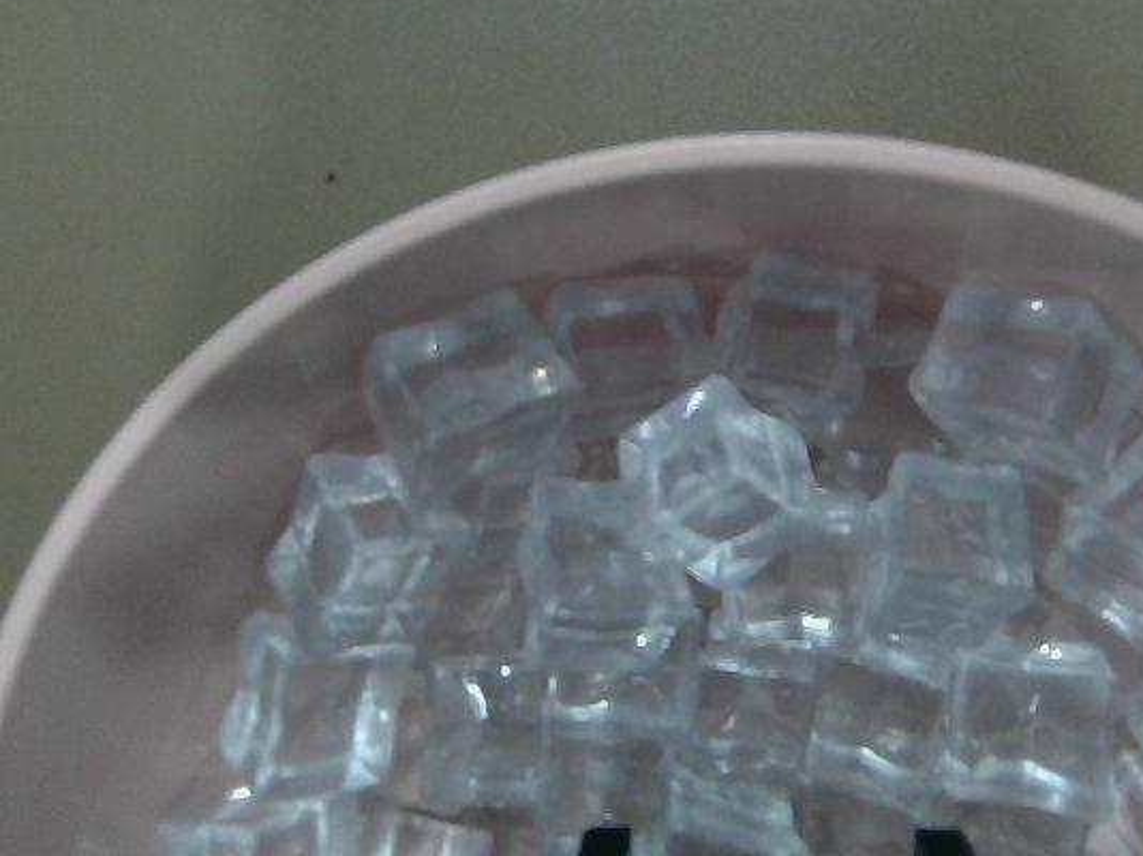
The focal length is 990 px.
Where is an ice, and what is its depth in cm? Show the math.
Pixel: (1030, 379)
Endpoints: (924, 355), (1138, 401)
Size in the image = √((1138 − 924)² + (401 − 355)²) = 219 px
Real size ≈ 2.9 cm
Distance = focal length × real size / size in the image = 990 × 2.9 / 219 = 13.1 cm
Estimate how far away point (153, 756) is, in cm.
14.5
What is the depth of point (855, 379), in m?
0.150
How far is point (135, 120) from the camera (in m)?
0.209
